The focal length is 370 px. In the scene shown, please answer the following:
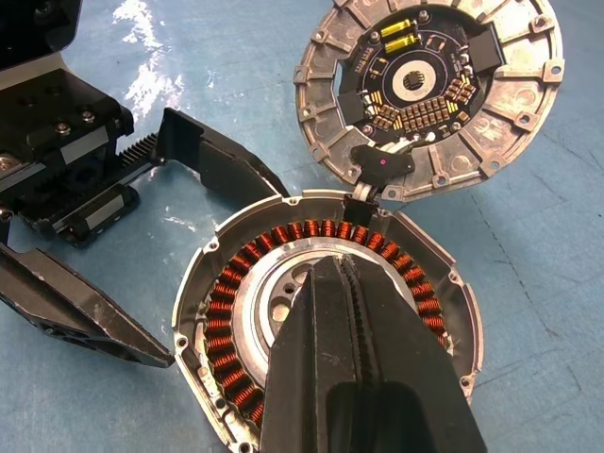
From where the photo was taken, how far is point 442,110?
0.125 metres

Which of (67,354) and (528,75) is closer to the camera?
(528,75)

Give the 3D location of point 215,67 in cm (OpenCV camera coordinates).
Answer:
(-5.2, -10.3, 24.1)

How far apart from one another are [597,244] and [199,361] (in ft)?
0.593

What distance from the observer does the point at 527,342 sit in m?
0.145

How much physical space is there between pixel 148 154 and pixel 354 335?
0.144m

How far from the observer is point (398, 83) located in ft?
0.427

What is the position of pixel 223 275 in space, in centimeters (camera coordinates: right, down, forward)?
(-2.5, 1.6, 12.6)

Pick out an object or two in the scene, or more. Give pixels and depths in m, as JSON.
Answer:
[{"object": "lid", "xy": [428, 99], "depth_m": 0.127}]

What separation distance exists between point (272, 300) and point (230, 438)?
0.040 metres

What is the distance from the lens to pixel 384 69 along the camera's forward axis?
0.131 m

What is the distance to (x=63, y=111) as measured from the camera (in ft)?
0.435

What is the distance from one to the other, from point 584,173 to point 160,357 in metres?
0.218

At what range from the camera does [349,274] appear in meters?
0.084

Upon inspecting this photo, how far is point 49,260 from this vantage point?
111mm

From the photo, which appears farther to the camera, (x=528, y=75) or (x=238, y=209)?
(x=238, y=209)

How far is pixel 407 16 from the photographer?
0.413 ft

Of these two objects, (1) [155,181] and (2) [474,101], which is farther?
(1) [155,181]
